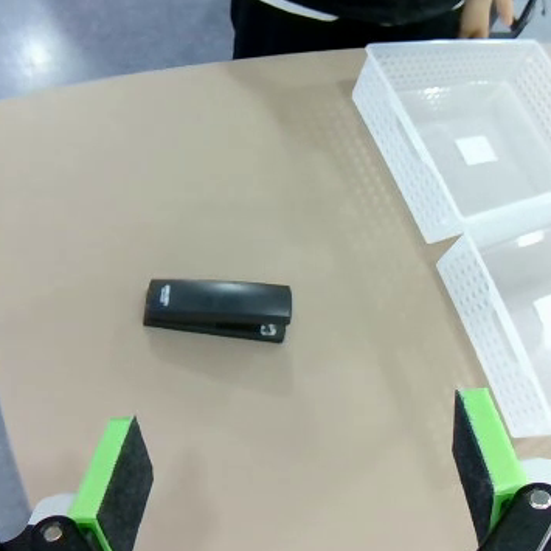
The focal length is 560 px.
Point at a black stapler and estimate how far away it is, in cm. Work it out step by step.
Position in the image: (224, 309)
Edges: (146, 298), (291, 315)
Size in pixels = √((291 - 146)² + (315 - 298)²) = 146 px
True size ≈ 11.3 cm
Depth = focal length × true size / size in pixels = 560 × 11.3 / 146 = 43.3 cm
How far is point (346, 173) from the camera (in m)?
0.57
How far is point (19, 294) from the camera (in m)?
0.44
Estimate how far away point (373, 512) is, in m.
0.44
